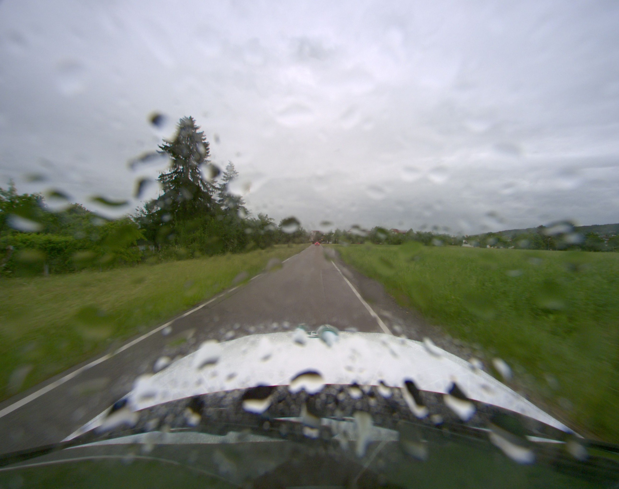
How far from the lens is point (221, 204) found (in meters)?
33.3

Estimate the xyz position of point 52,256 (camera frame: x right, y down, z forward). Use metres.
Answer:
(-17.82, 0.90, 15.77)

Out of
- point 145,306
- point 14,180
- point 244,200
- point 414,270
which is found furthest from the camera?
point 244,200

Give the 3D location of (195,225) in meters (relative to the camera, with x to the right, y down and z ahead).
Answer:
(-13.37, -1.95, 26.20)

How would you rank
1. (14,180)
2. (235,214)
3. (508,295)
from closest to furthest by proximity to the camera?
(508,295) → (14,180) → (235,214)

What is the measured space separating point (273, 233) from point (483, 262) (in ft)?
144

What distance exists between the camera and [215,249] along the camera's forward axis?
27.1 metres

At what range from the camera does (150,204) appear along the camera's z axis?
3052 centimetres

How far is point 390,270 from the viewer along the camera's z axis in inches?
343

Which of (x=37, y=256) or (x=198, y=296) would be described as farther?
(x=37, y=256)

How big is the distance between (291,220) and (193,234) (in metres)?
38.1

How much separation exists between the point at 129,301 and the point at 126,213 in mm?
24570

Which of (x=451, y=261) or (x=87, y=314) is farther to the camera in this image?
(x=451, y=261)

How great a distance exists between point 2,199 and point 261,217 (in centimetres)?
4800

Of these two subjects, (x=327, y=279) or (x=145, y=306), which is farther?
(x=327, y=279)

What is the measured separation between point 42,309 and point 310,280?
729 cm

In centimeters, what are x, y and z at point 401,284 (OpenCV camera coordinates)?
(281, 130, 744)

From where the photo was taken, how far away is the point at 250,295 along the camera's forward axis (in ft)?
22.5

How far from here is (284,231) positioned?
60870mm

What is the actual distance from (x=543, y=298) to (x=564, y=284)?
4.98ft

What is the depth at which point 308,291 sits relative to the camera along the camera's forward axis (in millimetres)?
7423

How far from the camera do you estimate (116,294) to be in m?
6.52

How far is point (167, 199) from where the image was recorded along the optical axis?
32.1 meters
